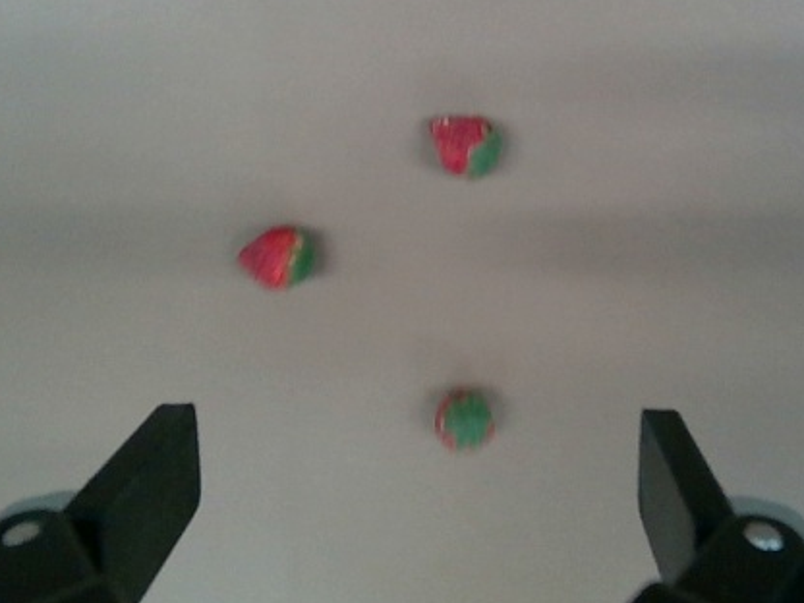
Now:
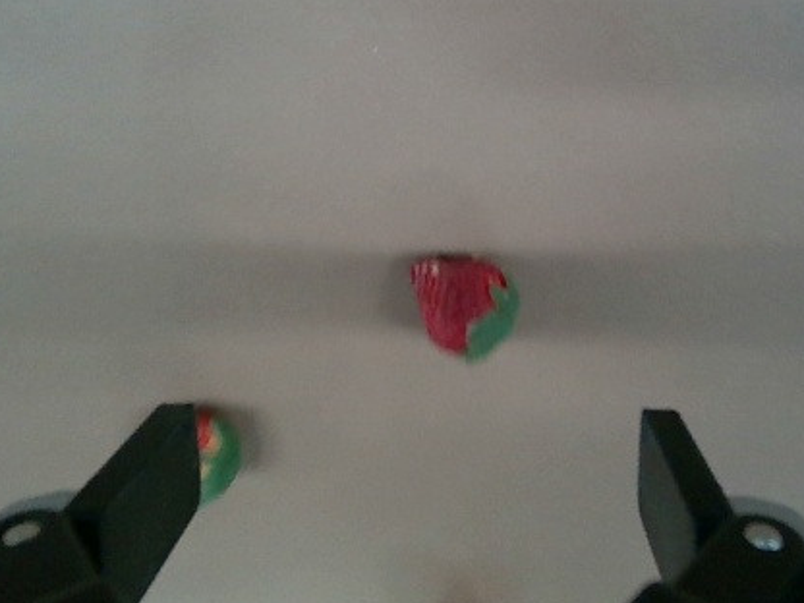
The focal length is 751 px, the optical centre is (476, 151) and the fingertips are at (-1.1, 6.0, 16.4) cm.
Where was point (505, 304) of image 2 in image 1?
[492, 140]
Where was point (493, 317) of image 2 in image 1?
[484, 147]
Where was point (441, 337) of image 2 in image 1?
[450, 159]
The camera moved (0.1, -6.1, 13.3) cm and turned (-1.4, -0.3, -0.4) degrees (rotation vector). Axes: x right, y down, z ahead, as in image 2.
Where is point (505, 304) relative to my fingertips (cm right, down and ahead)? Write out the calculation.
In image 1: (492, 140)
Lens distortion: small
With the camera's turn undone = (492, 140) rotated by (1.4, 0.3, 0.4) degrees = (496, 122)
Parallax in y = 122 - 304 = -182 px
Pixels from centre = 122 - 151 = -29 px
Depth = (focal length × move down - pixels from centre × move ahead) / parallax = (751 × (-6.1) - (-29) × 13.3) / (-182) = (-4581.1 - (-385.7)) / (-182) = -4195.4 / (-182) = 23.1 cm
Right of the camera = (x - centre x) × depth / focal length = (505 - 476) × 23.1 / 751 = 0.9 cm
Down from the camera = (y - centre y) × depth / focal length = (304 - 151) × 23.1 / 751 = 4.7 cm
From the fingertips = (right, down, depth) - fingertips = (0.9, 4.7, 23.1) - (-1.1, 6.0, 16.4) = (2.0, -1.3, 6.7) cm
Between the fingers? no
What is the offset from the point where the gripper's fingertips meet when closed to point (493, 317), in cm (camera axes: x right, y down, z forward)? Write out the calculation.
In image 1: (484, 147)
Lens distortion: small
With the camera's turn undone = (484, 147) rotated by (1.4, 0.3, 0.4) degrees = (488, 129)
Parallax in y = 129 - 317 = -188 px
Pixels from centre = 129 - 151 = -22 px
Depth = (focal length × move down - pixels from centre × move ahead) / parallax = (751 × (-6.1) - (-22) × 13.3) / (-188) = (-4581.1 - (-292.6)) / (-188) = -4288.5 / (-188) = 22.8 cm
Right of the camera = (x - centre x) × depth / focal length = (493 - 476) × 22.8 / 751 = 0.5 cm
Down from the camera = (y - centre y) × depth / focal length = (317 - 151) × 22.8 / 751 = 5.0 cm
From the fingertips = (right, down, depth) - fingertips = (0.5, 5.0, 22.8) - (-1.1, 6.0, 16.4) = (1.6, -1.0, 6.4) cm
Between the fingers? no
